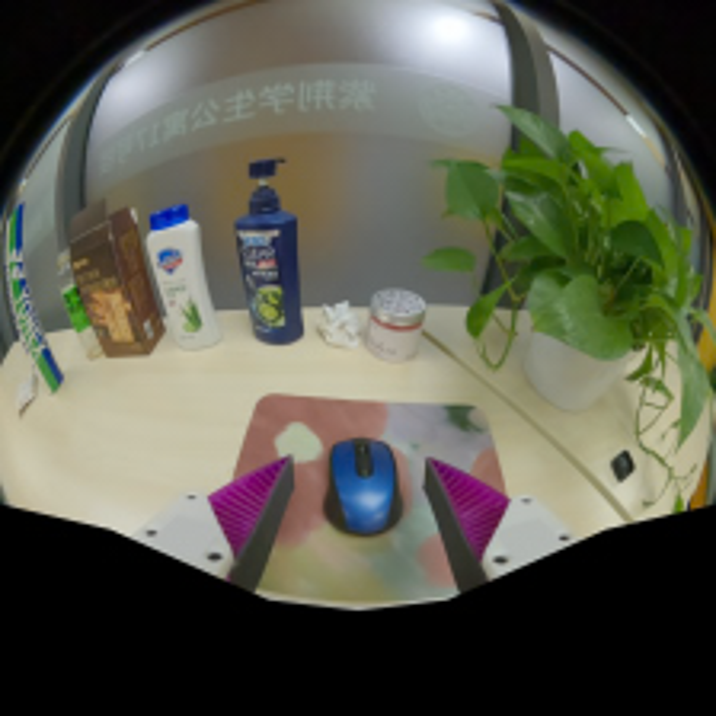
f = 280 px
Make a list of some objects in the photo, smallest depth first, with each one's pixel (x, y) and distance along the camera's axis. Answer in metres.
- floral mouse pad: [308, 560]; 0.172 m
- blue computer mouse: [362, 497]; 0.187 m
- white bottle with blue cap: [174, 241]; 0.255 m
- white jar: [564, 375]; 0.274 m
- dark blue pump bottle: [266, 238]; 0.276 m
- white jar: [394, 321]; 0.324 m
- crumpled white tissue: [340, 324]; 0.374 m

